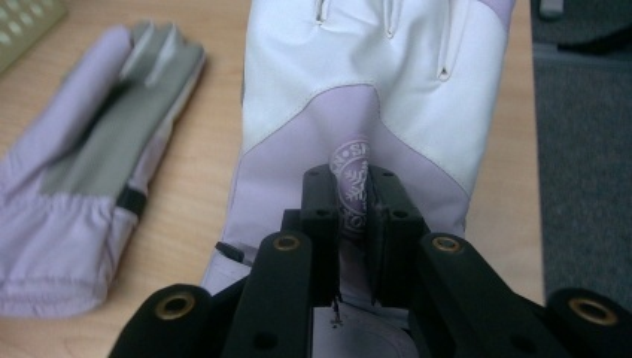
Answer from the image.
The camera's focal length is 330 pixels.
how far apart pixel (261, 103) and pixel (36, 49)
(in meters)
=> 0.342 m
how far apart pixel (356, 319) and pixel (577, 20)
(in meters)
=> 1.544 m
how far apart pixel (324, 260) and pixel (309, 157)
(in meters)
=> 0.057 m
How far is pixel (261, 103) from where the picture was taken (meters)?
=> 0.135 m
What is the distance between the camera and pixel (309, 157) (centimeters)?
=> 12.8 cm
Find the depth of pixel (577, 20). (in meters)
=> 1.160 m
